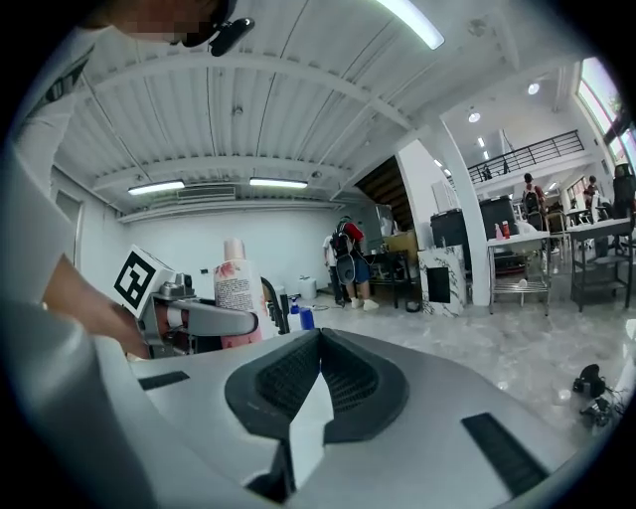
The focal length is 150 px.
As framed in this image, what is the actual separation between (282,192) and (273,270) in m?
2.173

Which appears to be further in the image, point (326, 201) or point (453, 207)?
point (326, 201)

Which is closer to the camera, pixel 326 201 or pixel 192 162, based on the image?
pixel 192 162

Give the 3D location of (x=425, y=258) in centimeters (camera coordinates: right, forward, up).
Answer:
(128.6, 161.5, -4.3)

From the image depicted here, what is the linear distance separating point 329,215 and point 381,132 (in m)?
2.962

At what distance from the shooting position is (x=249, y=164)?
227.5 centimetres

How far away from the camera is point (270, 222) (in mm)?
3964

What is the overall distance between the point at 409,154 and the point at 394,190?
1.048 metres

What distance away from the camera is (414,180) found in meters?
2.422

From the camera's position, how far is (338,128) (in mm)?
1994

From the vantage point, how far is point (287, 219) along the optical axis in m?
4.187

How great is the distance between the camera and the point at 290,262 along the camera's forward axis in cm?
412.0

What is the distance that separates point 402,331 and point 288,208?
156.33 inches

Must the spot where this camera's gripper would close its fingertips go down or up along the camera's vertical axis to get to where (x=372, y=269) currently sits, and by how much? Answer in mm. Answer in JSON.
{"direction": "down", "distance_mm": 226}

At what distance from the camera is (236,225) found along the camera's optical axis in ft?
11.611

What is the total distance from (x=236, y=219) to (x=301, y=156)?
2.291m

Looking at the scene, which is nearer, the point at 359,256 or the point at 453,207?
the point at 359,256

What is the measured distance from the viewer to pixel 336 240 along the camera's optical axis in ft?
7.794

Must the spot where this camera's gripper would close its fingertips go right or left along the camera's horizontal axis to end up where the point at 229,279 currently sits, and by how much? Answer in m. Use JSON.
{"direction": "left", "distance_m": 0.116}

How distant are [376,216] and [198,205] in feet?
13.365

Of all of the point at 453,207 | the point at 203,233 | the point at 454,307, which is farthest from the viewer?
the point at 203,233

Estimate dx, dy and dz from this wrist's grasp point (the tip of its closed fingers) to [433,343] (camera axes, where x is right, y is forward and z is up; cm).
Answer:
(102.9, 94.1, -74.3)

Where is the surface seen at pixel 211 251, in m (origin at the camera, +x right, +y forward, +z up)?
(-2.690, 3.208, 0.109)

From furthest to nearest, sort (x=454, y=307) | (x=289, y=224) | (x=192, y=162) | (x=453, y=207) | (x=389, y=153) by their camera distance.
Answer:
(x=289, y=224) > (x=453, y=207) > (x=389, y=153) > (x=192, y=162) > (x=454, y=307)

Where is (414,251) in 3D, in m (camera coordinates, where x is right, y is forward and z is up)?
(1.599, 2.299, 0.075)

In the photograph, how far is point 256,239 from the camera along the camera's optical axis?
3.761 m

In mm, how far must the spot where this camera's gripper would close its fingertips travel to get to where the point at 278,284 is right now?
4035
